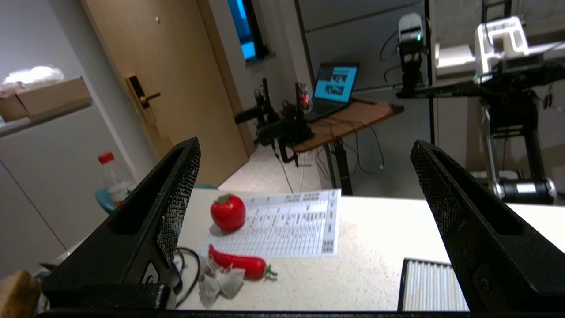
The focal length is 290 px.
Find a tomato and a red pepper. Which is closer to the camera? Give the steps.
Tomato: pixel (227, 212), depth ~ 60.8 cm
Red pepper: pixel (239, 262), depth ~ 49.4 cm
Compare the depths: 49.4 < 60.8
Closer to the camera: red pepper
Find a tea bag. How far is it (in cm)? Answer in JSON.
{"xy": [220, 282], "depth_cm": 47.1}
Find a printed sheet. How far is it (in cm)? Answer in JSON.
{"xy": [287, 229], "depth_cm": 58.5}
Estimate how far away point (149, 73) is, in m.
2.033
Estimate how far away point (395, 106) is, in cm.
125.4
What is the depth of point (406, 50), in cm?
100.5
